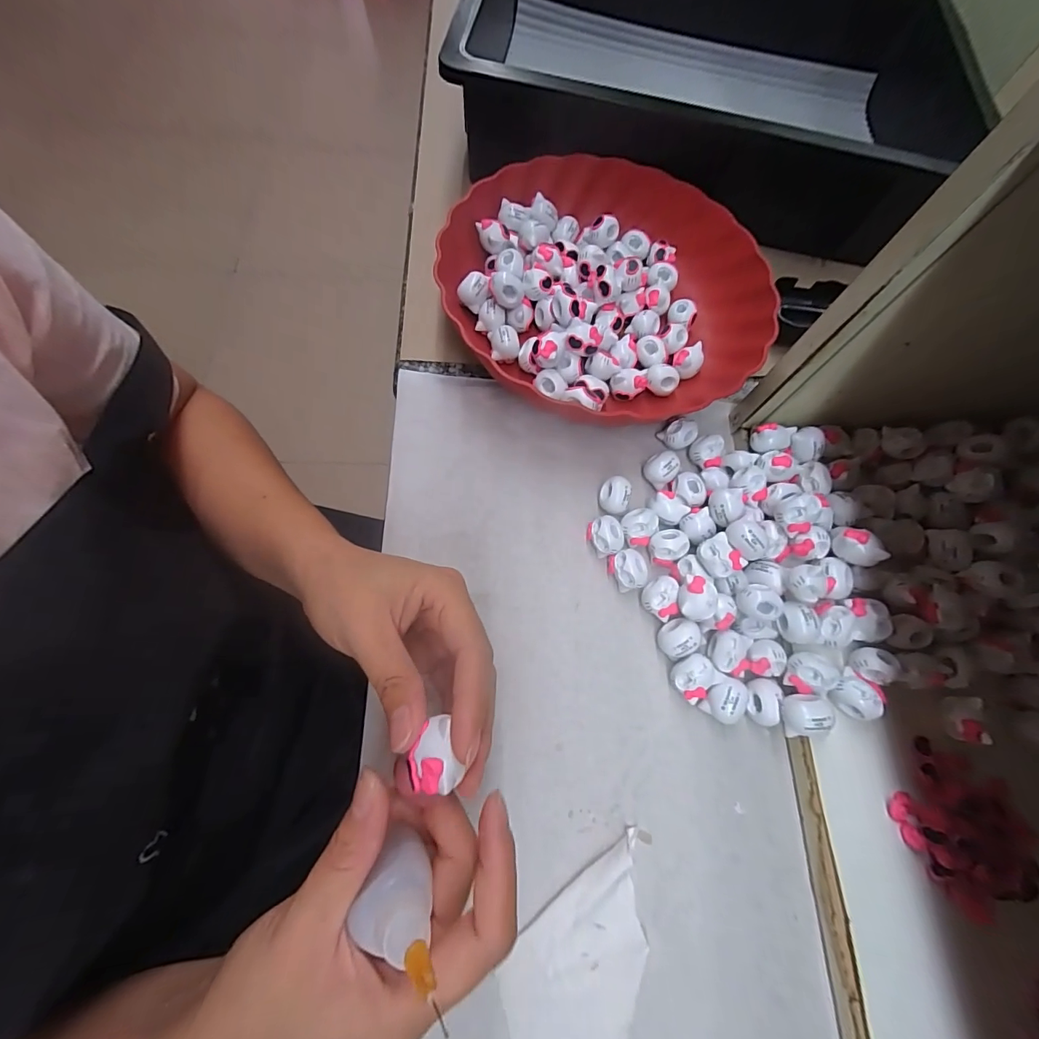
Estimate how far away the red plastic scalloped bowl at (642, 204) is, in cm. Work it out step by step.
Opposite edges: (439, 288), (777, 290)
Physical size ~ 26.1 cm
Apparent size = sqrt((777 - 439)**2 + (290 - 288)**2) = 338 px
Focal length ~ 440 px
Distance = focal length * physical size / apparent size = 440 * 26.1 / 338 = 34.0 cm
